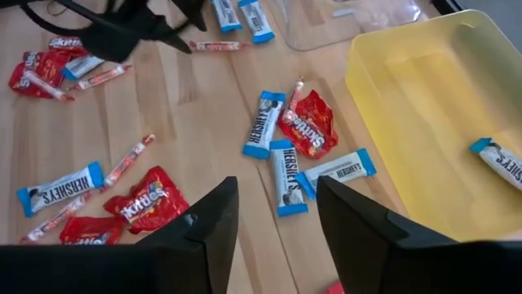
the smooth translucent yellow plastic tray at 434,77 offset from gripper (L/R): Right 24.1cm.
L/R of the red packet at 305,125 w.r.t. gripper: Right.
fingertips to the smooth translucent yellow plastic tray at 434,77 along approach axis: 29.2cm.
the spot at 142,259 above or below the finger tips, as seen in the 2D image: Below.
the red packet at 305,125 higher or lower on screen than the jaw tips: Higher.
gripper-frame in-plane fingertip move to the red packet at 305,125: Right 4.9cm and down 4.1cm.
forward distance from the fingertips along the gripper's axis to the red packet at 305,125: 23.4cm.
